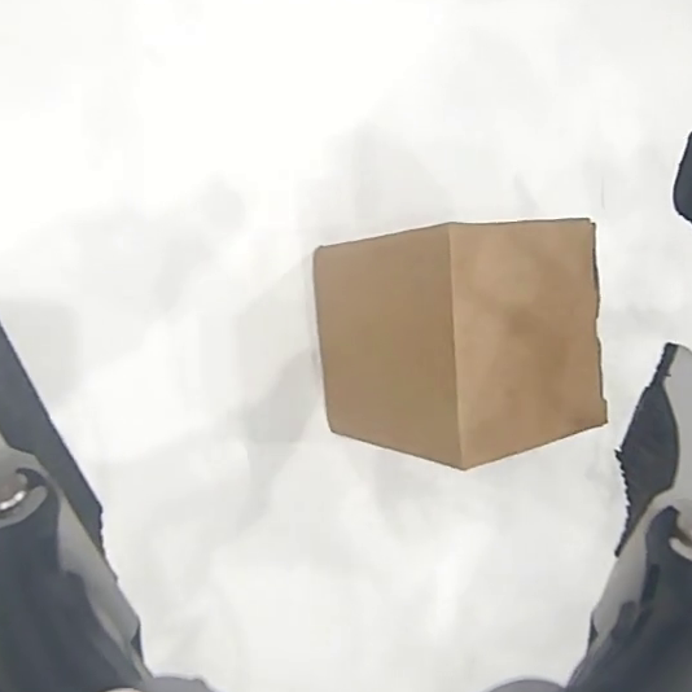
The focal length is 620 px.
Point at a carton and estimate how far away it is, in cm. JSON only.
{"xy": [460, 345], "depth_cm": 20.0}
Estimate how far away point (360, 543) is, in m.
0.271
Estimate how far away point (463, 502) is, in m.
0.306
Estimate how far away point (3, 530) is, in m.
0.075
